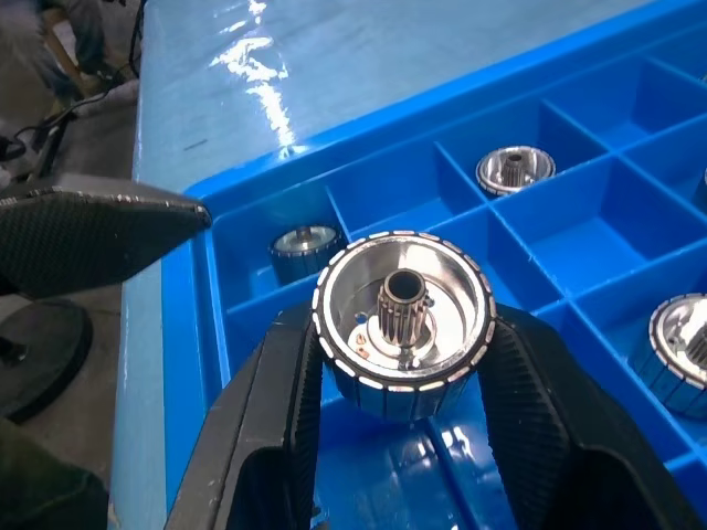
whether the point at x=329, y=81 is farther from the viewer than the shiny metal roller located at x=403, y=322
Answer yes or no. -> Yes.
